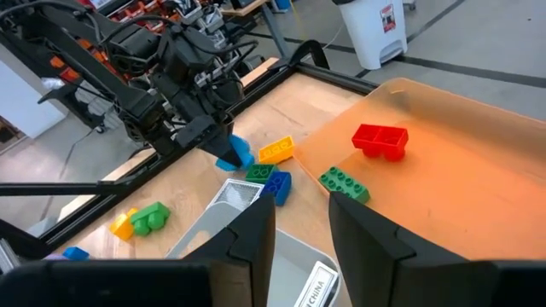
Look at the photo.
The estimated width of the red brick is 4.2 centimetres.
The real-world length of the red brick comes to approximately 6.7 centimetres.
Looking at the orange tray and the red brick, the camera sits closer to the orange tray.
